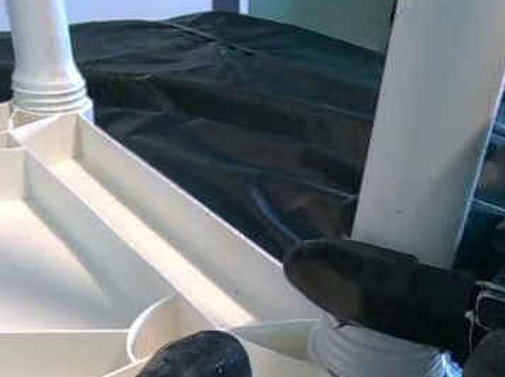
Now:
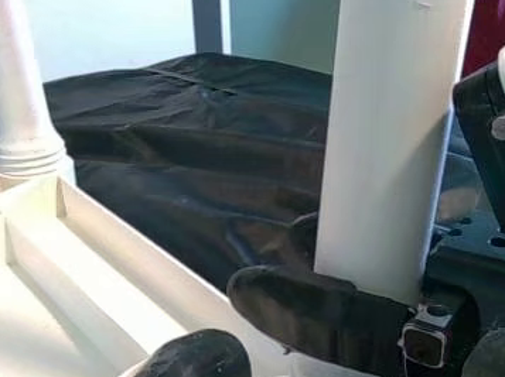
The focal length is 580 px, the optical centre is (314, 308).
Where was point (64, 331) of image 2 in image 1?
[82, 265]
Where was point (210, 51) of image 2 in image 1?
[227, 10]
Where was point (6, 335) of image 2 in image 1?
[24, 265]
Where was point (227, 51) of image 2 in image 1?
[244, 11]
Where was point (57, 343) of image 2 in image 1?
[75, 276]
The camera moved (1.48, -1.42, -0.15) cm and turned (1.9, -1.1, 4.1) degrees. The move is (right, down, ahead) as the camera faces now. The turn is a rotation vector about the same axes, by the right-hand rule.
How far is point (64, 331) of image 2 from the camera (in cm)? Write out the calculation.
In image 1: (82, 265)
Lens distortion: small
Without the rotation = (82, 265) rotated by (-1.9, 1.1, -4.1) degrees = (93, 301)
Shift in y = 301 − 331 = -30 px
Pixels from centre = 301 − 308 = -7 px
Depth = (focal length × move down − pixels from centre × move ahead) / shift = (580 × (-1.42) − (-7) × (-0.15)) / (-30) = (-823.6 − 1.05) / (-30) = -824.65 / (-30) = 27.5 cm
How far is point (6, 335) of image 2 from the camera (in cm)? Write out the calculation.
In image 1: (24, 265)
Lens distortion: small
Without the rotation = (24, 265) rotated by (-1.9, 1.1, -4.1) degrees = (37, 305)
Shift in x = 37 − 6 = 31 px
Pixels from centre = 37 − 314 = -277 px
Depth = (focal length × move right − pixels from centre × move ahead) / shift = (580 × 1.48 − (-277) × (-0.15)) / 31 = (858.4 − 41.55) / 31 = 816.85 / 31 = 26.4 cm
